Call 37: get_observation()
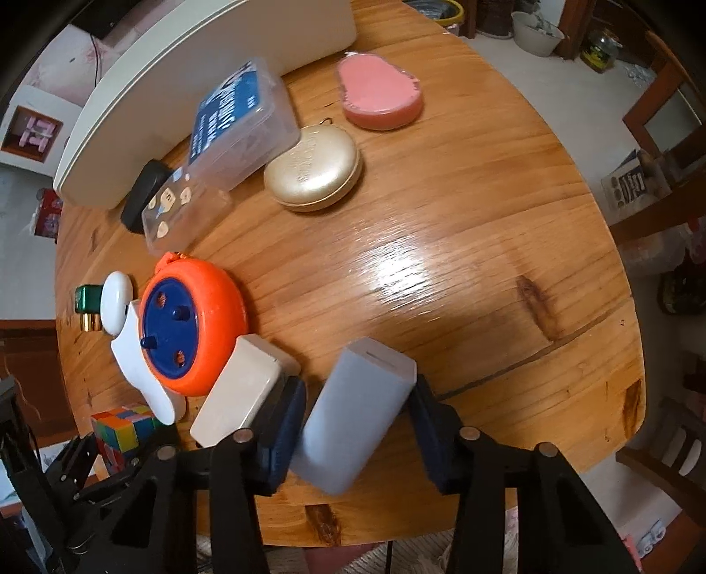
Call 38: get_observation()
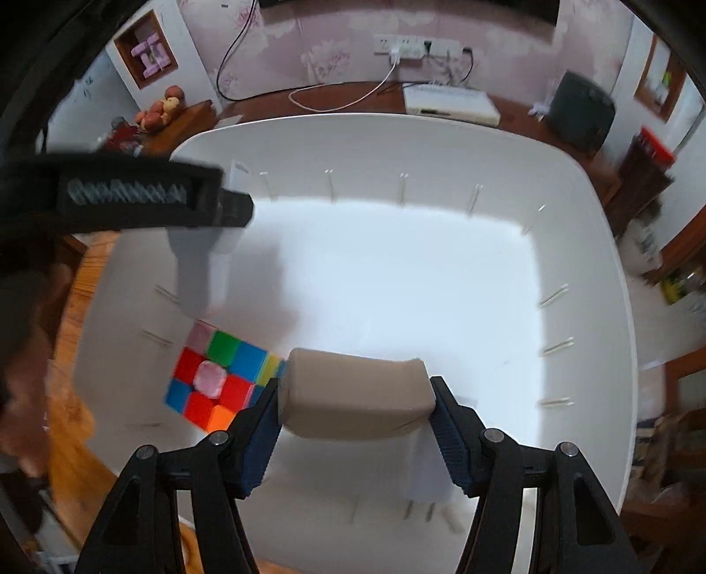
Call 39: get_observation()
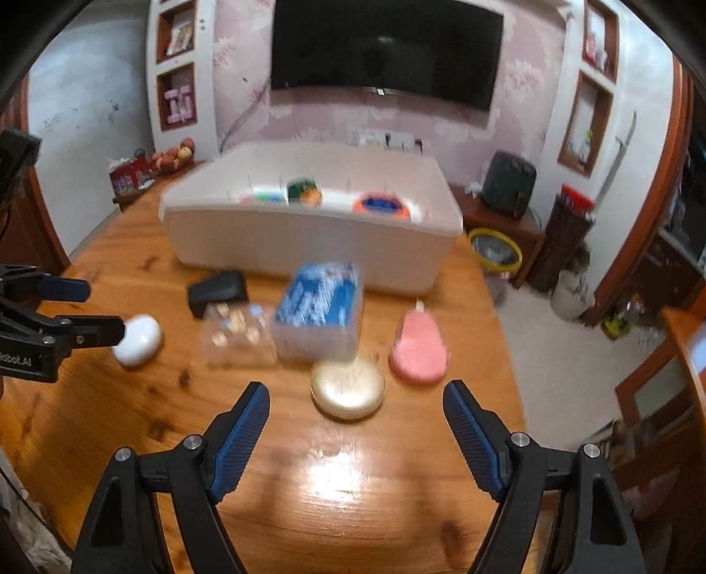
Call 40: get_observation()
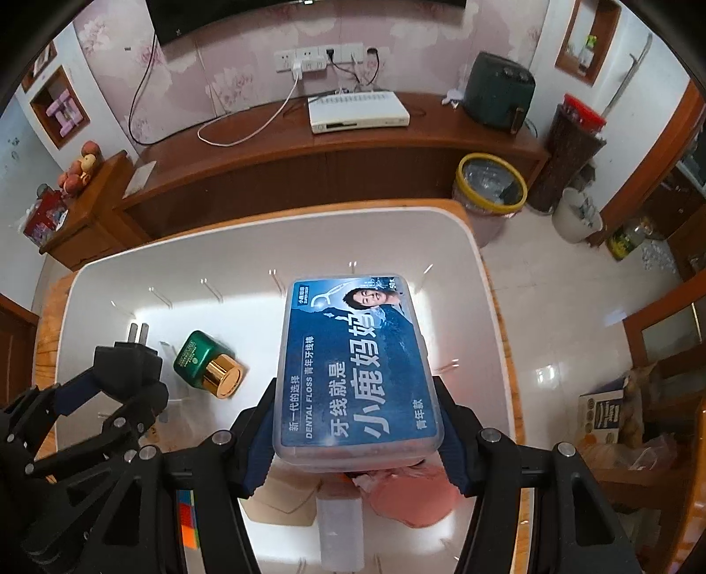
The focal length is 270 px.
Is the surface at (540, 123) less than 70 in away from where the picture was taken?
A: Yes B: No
A
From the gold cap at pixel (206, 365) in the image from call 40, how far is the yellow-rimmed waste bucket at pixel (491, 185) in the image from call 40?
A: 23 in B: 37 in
B
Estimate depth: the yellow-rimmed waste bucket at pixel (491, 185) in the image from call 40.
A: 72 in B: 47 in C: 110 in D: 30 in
D
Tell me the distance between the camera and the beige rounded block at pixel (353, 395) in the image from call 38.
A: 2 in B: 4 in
B
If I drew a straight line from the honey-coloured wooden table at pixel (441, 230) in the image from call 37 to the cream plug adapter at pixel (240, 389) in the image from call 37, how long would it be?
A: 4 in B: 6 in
A
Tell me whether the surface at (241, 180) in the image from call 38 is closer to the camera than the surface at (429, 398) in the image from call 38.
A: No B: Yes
A
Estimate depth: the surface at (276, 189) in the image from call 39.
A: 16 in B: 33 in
A
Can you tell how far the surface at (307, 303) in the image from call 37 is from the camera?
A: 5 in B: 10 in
A
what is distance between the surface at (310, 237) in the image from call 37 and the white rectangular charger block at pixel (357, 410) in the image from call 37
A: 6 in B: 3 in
B
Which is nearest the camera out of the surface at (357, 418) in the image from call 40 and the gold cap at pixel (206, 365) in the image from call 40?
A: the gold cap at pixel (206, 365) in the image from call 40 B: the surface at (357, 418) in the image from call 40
B
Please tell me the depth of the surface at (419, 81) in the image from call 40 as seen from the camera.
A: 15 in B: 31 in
B
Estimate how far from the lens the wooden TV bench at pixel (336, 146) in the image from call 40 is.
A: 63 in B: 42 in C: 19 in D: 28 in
D
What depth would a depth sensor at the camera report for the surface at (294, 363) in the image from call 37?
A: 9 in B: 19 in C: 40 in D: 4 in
D
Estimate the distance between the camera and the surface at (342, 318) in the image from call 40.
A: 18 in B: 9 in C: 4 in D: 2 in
C
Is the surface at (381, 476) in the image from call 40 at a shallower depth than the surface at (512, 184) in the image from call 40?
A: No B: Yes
B
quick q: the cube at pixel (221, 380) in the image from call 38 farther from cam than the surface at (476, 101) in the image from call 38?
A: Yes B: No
B
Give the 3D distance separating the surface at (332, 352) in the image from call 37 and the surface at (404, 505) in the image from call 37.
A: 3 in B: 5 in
A
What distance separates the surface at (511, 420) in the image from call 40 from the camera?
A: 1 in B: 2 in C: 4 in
C
